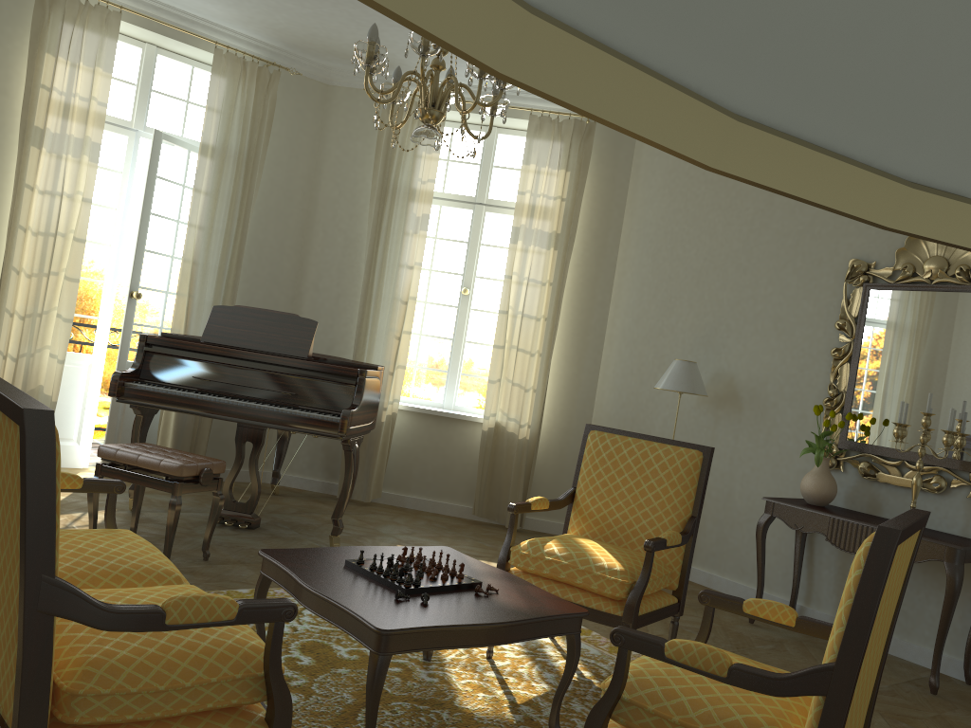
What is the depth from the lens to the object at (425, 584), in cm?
307.5
